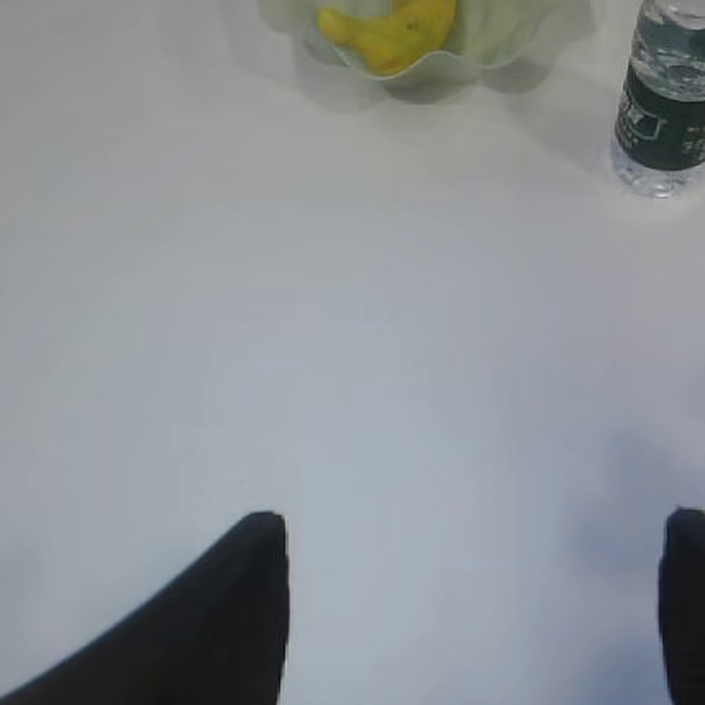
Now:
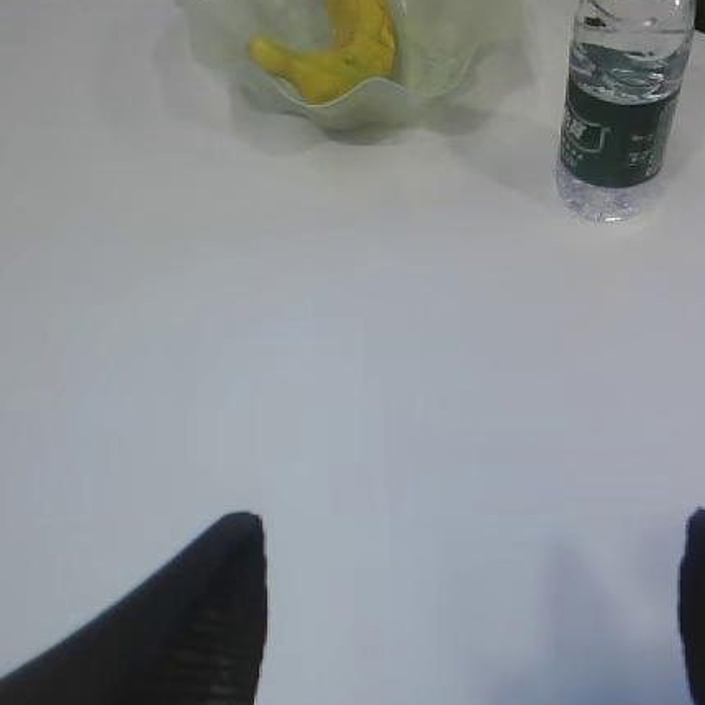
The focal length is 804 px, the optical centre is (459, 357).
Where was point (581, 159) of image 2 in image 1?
[636, 143]
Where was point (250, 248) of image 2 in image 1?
[317, 217]
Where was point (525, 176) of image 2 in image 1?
[581, 143]
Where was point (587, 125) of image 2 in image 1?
[645, 114]
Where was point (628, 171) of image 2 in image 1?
[682, 157]
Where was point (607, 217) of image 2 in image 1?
[658, 192]
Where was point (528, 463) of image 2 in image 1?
[569, 445]
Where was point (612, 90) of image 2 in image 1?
[672, 89]
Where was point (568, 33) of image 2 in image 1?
out of view
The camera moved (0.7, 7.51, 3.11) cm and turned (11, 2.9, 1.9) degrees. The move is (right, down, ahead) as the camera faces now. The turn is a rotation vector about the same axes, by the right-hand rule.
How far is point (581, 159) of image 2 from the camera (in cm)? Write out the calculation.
In image 1: (636, 143)
Lens distortion: small
Without the rotation = (636, 143) rotated by (-11, -2.9, -1.9) degrees = (584, 299)
Disparity in y = 299 - 159 = 140 px
Pixels from centre = 299 - 357 = -58 px
Depth = (focal length * move down - pixels from centre * move ahead) / disparity = (804 * 7.51 - (-58) * 3.11) / 140 = (6038.04 - (-180.38)) / 140 = 6218.42 / 140 = 44.4 cm
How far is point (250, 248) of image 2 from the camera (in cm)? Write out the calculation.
In image 1: (317, 217)
Lens distortion: small
Without the rotation = (317, 217) rotated by (-11, -2.9, -1.9) degrees = (275, 378)
Disparity in y = 378 - 248 = 130 px
Pixels from centre = 378 - 357 = 21 px
Depth = (focal length * move down - pixels from centre * move ahead) / disparity = (804 * 7.51 - 21 * 3.11) / 130 = (6038.04 - 65.31) / 130 = 5972.73 / 130 = 45.9 cm
